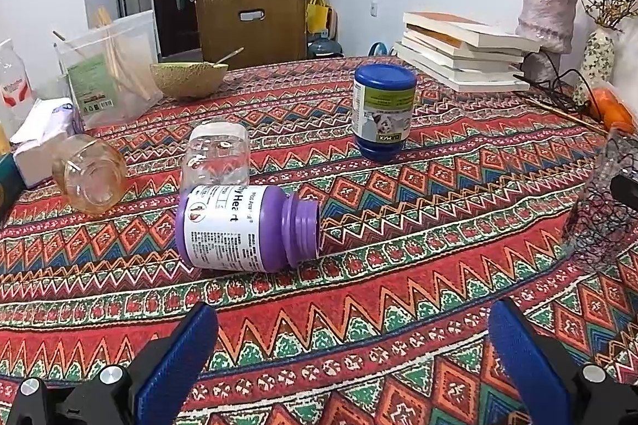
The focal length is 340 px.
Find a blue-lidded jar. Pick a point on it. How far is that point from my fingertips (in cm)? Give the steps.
Where the fingertips would meet: at (350, 296), depth: about 13.1 cm
Blue-lidded jar: at (383, 98), depth: about 30.4 cm
Ahead = object depth - fingertip depth = 30.4 - 13.1 = 17.3 cm
Right of the fingertips: about 3.0 cm
Down from the fingertips: about -13.8 cm
Distance = sqrt(ahead^2 + right^2 + down^2) = sqrt(17.3^2 + 3.0^2 + (-13.8)^2) = 22.3 cm
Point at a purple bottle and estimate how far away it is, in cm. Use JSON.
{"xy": [228, 227], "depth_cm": 20.7}
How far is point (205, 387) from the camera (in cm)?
17.3
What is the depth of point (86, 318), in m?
0.20
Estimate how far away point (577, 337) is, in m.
0.20
